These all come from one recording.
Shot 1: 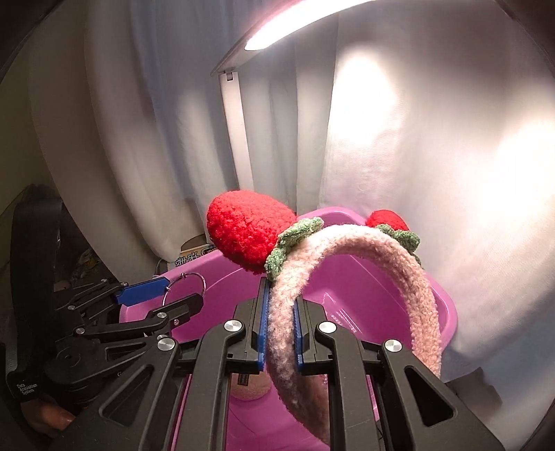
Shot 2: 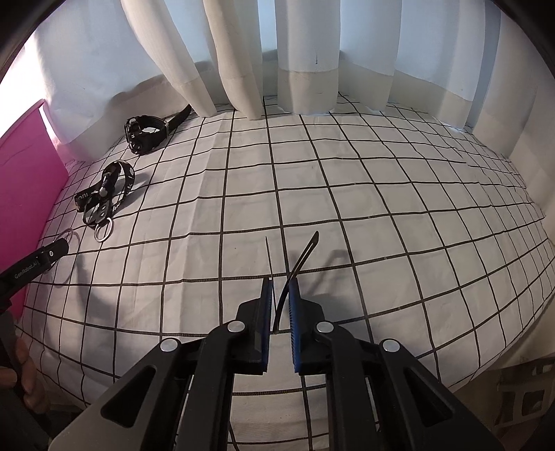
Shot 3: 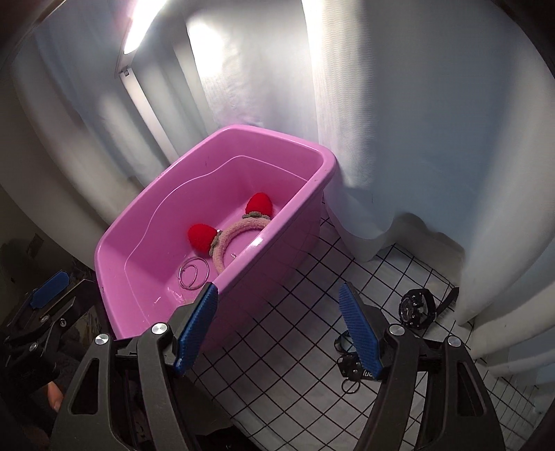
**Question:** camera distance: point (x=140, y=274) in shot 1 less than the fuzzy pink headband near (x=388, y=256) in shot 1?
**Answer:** no

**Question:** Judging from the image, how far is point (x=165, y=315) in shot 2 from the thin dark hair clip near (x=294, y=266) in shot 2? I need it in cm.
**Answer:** 10.1 centimetres

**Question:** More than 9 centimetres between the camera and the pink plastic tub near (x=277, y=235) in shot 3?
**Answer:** yes

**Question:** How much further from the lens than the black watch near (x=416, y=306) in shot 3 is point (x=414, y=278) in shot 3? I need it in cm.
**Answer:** 7.1 centimetres

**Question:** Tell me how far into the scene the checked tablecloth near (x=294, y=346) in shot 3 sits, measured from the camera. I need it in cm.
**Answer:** 31.7 centimetres

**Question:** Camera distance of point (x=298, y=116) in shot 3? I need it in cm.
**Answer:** 33.3 centimetres

